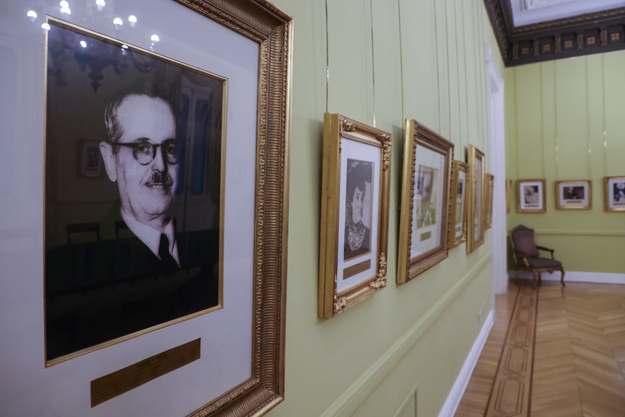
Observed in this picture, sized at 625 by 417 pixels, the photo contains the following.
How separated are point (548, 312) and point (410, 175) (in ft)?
17.2

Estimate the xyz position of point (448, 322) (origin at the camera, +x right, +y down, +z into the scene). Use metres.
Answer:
(1.03, 0.86, 2.95)

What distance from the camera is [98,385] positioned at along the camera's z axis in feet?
2.00

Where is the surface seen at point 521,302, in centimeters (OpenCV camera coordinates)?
(344, 154, 637)

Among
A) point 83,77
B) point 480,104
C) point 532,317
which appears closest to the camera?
point 83,77

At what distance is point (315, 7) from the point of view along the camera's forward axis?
121cm

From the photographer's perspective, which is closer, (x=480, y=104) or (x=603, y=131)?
(x=480, y=104)

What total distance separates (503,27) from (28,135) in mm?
7633

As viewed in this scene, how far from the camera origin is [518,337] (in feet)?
15.6

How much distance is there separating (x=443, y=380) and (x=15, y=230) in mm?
2951

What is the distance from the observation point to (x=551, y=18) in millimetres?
6969

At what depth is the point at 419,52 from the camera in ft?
7.33

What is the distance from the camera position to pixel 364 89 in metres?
1.54

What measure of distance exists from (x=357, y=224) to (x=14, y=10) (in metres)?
1.10

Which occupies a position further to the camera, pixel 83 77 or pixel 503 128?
pixel 503 128

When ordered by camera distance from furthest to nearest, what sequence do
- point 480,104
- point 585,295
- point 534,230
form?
point 534,230 → point 585,295 → point 480,104

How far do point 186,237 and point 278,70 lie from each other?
0.47 meters

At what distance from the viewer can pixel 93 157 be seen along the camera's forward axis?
573 millimetres

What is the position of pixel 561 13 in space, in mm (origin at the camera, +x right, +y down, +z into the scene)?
(4380, -3430, 6816)

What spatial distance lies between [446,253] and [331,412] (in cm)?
160

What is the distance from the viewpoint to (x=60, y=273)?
0.55 metres

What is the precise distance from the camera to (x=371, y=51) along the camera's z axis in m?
1.61

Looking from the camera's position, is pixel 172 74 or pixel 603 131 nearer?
pixel 172 74
